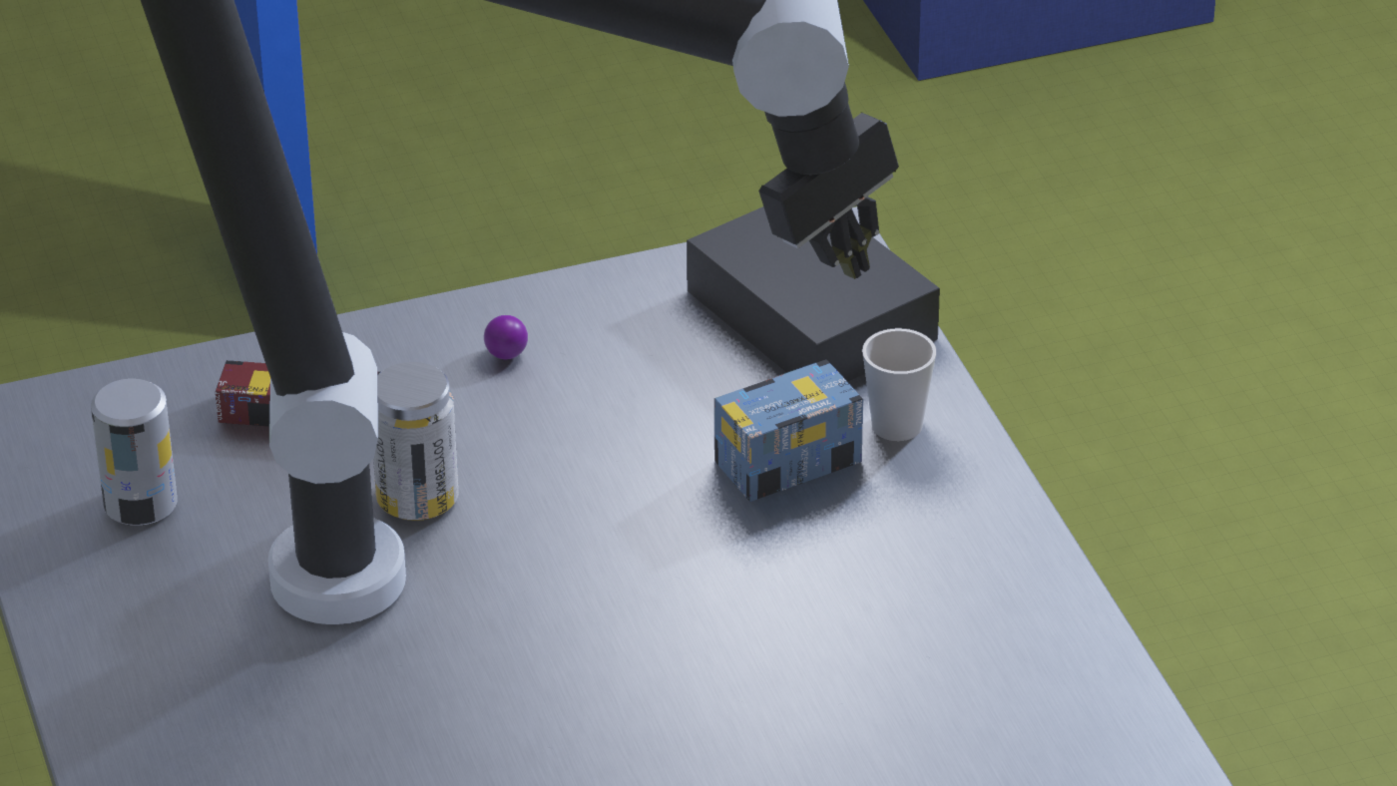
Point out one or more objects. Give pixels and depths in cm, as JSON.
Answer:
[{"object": "box", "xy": [788, 430], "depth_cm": 358.0}, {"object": "jar", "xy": [415, 442], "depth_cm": 352.7}]

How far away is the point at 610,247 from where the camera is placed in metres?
5.349

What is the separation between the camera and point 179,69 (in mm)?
3147

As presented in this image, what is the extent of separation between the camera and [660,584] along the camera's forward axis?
11.552 feet

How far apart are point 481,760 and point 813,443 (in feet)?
1.524

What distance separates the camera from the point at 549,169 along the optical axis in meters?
5.492

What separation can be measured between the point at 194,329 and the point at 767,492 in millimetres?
1765

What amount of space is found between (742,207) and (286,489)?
1.873 meters

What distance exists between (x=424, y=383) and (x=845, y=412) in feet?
1.248

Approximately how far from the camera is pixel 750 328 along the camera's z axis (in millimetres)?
3779

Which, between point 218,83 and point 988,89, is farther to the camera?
point 988,89

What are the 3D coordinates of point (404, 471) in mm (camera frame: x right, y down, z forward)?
(-260, 69, 3548)

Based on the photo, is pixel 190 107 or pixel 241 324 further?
pixel 241 324

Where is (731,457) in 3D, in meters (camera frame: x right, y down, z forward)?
(0.030, 0.058, 3.612)

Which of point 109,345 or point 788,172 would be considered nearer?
point 788,172

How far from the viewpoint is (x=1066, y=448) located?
5011mm

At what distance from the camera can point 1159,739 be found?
336.1 cm

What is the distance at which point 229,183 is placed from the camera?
3212 mm
